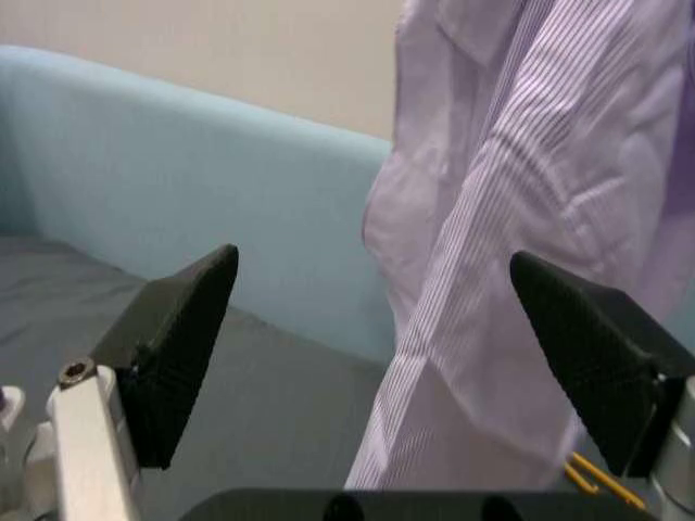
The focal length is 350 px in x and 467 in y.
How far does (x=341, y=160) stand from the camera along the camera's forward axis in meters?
0.486

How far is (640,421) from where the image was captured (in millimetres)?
79

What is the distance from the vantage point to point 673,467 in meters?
0.075

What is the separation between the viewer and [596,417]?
90mm

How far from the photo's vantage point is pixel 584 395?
0.094m

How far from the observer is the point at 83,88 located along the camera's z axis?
0.540m

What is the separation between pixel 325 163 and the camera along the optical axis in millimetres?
496

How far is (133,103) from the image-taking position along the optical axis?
1.691ft
